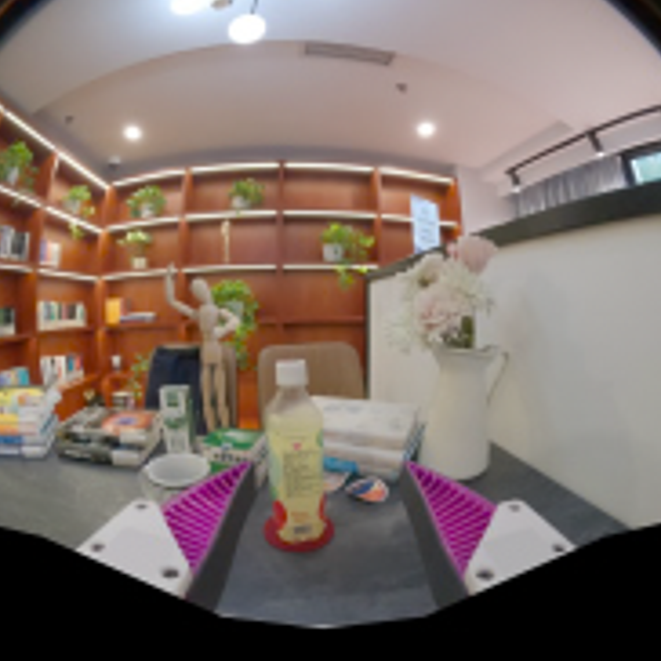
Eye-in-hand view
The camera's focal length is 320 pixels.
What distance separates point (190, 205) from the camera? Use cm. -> around 237.3 cm
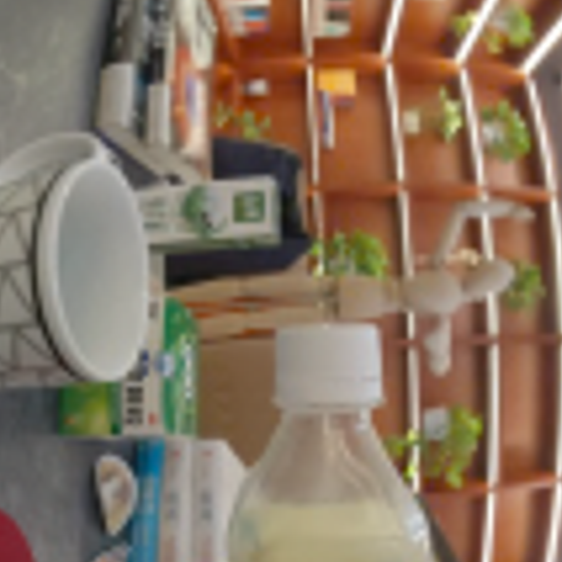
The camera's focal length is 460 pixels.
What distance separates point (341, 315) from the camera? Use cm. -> around 37.2 cm
